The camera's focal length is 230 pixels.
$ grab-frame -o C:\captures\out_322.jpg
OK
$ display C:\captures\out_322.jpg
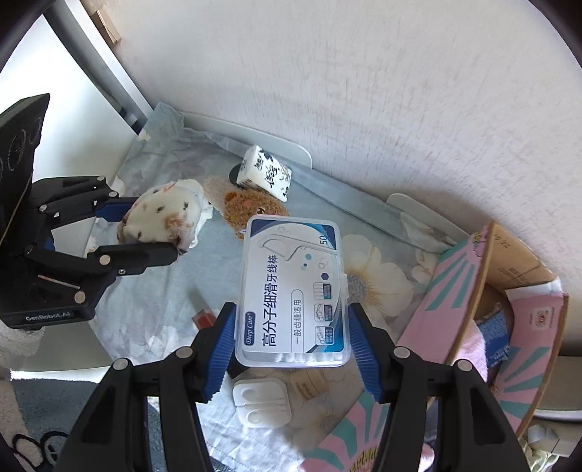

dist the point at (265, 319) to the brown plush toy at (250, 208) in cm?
Approximately 12.3 cm.
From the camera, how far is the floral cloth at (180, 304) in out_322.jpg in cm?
Approximately 23.4 cm.
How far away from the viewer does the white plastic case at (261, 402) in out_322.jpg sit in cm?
Approximately 18.1 cm.
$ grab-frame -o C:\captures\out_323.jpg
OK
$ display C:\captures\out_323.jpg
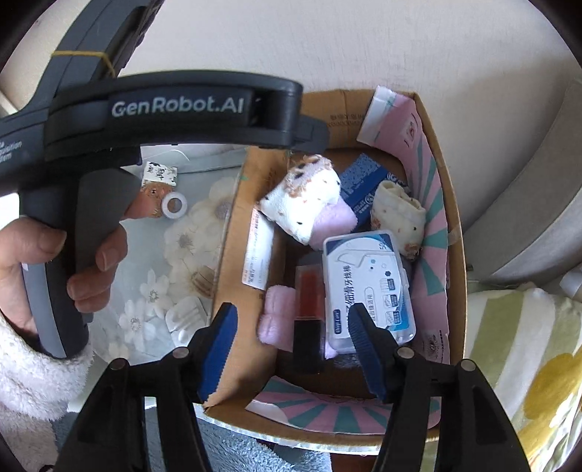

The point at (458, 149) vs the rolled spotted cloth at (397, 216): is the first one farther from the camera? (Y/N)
Y.
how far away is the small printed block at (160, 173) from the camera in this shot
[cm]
Approximately 31.9 cm.
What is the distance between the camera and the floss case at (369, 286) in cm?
Approximately 13.3 cm.
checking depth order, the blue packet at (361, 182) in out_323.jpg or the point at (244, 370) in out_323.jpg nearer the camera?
The point at (244, 370) in out_323.jpg.
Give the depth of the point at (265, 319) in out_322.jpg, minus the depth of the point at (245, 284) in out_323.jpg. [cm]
-4.9 cm.
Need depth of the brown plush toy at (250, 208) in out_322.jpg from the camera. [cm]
Approximately 21.1 cm.
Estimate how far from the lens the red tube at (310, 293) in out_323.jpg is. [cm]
Approximately 15.3 cm.
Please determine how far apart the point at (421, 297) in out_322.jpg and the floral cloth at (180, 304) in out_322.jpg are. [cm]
Approximately 27.1 cm.
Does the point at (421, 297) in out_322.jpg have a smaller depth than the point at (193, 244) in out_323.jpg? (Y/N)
Y.
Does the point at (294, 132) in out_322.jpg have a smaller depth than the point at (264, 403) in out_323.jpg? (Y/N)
N.
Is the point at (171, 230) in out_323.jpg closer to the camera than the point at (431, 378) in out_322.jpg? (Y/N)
N.
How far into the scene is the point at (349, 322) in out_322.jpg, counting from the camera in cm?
Approximately 10.9 cm.
